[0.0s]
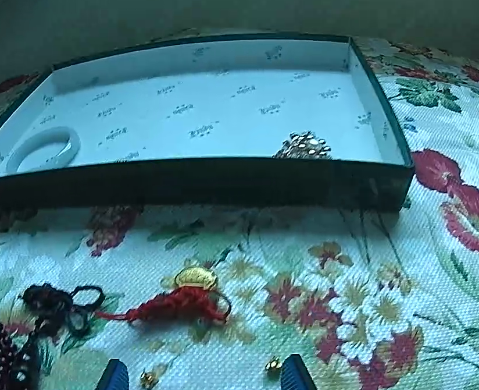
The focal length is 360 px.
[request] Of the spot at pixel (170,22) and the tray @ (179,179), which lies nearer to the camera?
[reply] the tray @ (179,179)
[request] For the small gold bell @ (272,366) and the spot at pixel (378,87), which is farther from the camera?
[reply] the spot at pixel (378,87)
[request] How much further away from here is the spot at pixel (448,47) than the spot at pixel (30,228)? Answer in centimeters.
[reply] 26.6 centimetres
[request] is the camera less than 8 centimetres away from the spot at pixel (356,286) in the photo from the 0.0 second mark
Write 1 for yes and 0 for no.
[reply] 0
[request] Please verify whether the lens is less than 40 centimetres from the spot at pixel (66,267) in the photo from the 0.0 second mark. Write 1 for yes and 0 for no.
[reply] 1
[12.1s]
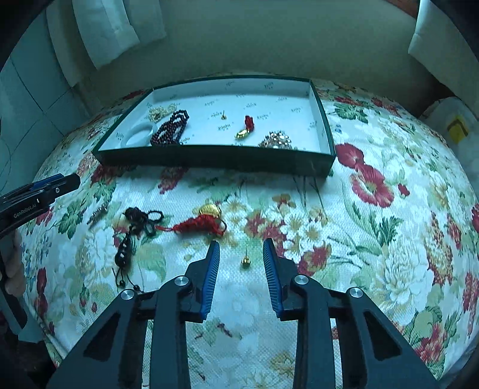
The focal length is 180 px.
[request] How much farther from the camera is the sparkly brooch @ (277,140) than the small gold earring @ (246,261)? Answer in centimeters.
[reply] 5.5 centimetres
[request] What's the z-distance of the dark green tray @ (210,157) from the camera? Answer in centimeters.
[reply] 18.9 centimetres
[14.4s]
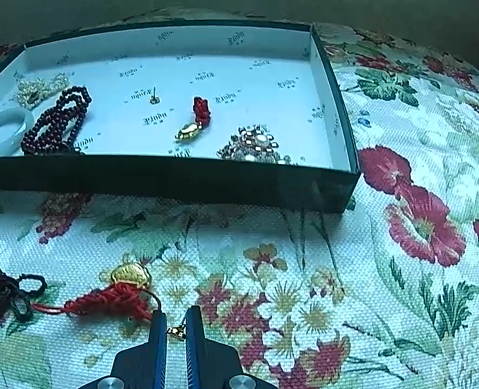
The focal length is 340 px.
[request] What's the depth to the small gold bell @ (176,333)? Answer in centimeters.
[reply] 14.5 centimetres
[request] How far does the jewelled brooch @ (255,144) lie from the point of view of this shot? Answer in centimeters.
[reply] 21.0 centimetres
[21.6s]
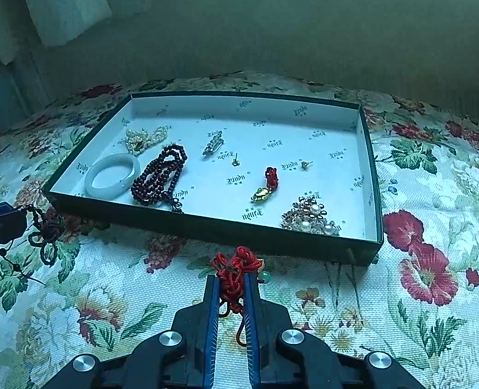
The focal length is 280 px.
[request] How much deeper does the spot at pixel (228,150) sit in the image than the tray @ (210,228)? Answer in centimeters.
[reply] 10.7 centimetres
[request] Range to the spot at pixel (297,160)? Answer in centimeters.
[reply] 30.7 centimetres
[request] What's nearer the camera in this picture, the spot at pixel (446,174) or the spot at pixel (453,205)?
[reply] the spot at pixel (453,205)
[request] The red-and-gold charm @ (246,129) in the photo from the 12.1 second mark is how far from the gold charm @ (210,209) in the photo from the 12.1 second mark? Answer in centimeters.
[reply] 12.5 centimetres
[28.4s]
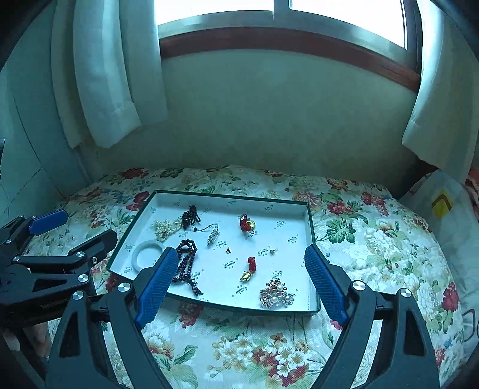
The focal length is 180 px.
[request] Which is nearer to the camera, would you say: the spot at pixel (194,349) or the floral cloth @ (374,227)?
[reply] the spot at pixel (194,349)
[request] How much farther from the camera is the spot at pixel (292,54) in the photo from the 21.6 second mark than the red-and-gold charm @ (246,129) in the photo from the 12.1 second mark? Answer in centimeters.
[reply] 29.4 centimetres
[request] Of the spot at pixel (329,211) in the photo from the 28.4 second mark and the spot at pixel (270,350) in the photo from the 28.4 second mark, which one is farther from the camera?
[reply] the spot at pixel (329,211) in the photo from the 28.4 second mark
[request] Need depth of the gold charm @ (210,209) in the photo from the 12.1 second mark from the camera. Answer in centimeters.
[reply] 17.0 centimetres
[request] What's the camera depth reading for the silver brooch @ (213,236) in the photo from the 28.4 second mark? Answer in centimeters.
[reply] 32.6 centimetres
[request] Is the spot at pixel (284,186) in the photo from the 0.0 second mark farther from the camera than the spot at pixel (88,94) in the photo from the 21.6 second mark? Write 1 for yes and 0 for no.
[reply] 0
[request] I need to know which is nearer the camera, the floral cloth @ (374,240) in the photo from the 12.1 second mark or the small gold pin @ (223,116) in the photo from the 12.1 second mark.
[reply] the floral cloth
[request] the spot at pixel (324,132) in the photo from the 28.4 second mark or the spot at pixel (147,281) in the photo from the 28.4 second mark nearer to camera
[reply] the spot at pixel (147,281) in the photo from the 28.4 second mark
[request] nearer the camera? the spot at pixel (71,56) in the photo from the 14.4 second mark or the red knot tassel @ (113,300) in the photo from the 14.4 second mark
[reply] the red knot tassel @ (113,300) in the photo from the 14.4 second mark
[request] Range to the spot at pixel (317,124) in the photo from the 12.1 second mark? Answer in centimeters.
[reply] 22.7 centimetres
